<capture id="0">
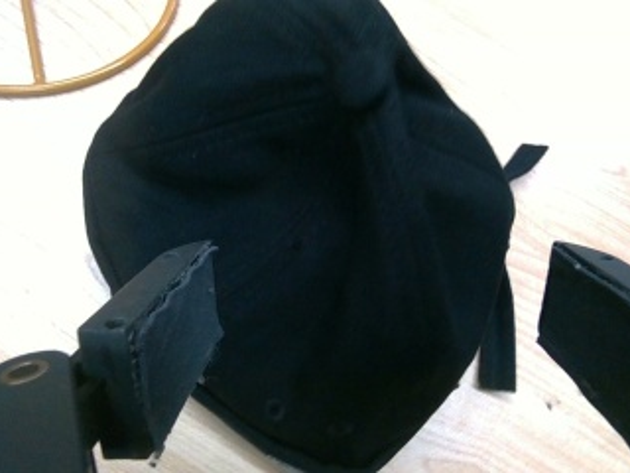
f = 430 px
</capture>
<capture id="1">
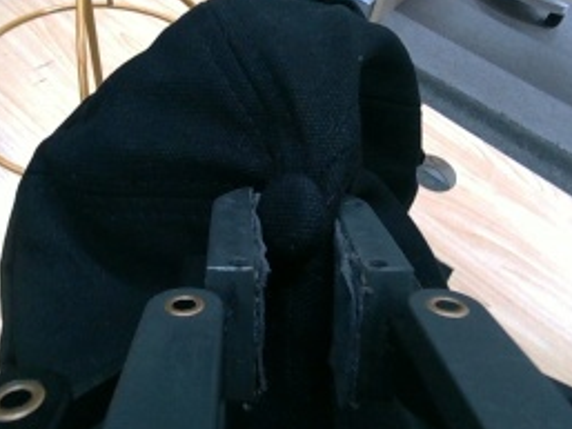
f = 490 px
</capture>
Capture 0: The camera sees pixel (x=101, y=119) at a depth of 8.7 inches.
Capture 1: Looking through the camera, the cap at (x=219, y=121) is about 4.4 inches away.
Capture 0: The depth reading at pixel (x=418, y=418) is 6.8 inches.
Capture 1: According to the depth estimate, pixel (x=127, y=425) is 2.0 inches from the camera.
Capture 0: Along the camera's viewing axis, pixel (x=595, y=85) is 11.7 inches out.
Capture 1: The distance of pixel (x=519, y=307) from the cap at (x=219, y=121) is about 16.9 inches.
